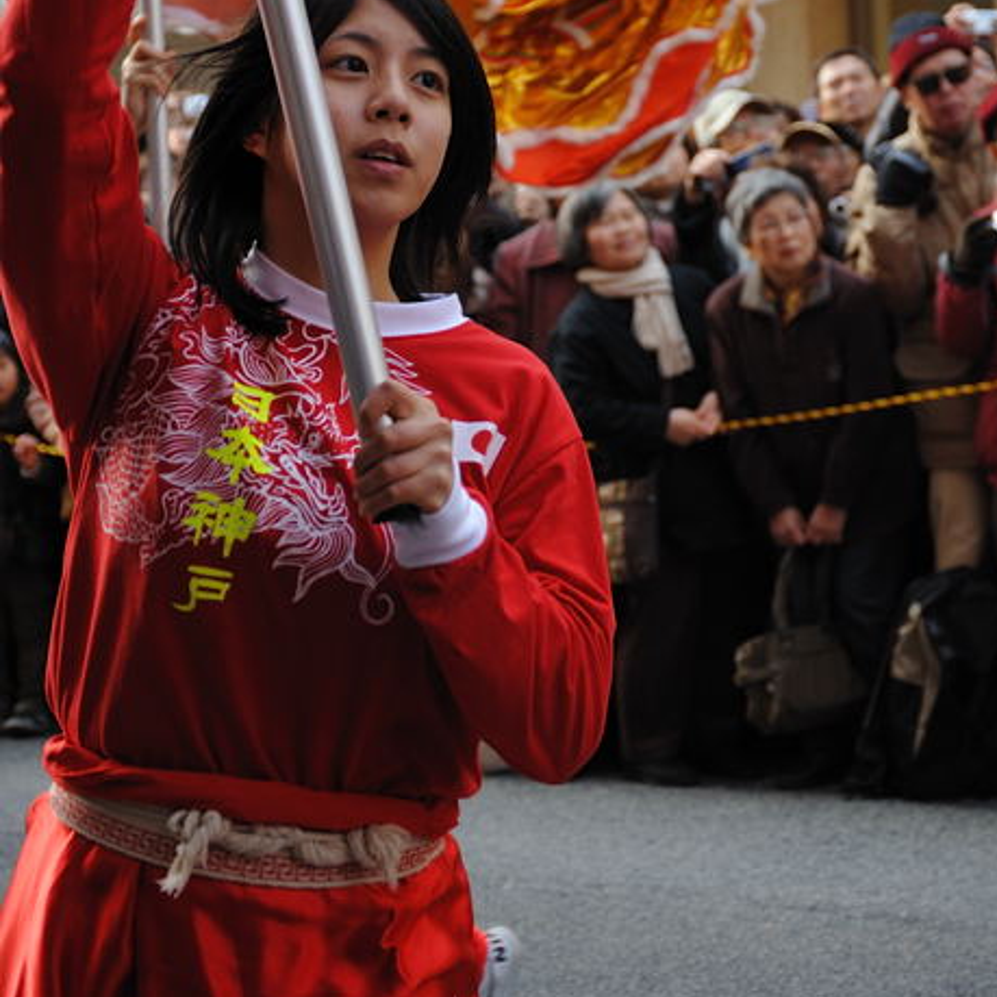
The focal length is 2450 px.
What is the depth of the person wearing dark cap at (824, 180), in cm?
667.6
